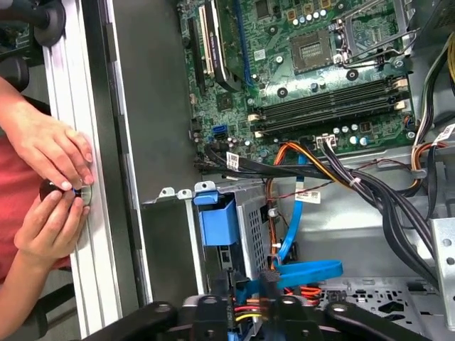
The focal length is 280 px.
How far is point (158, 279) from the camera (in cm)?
25.6
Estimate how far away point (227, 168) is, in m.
0.288
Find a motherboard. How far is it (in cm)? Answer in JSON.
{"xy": [302, 71], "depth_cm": 31.5}
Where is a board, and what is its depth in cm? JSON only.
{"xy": [218, 106], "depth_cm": 35.6}
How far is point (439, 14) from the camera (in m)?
0.220
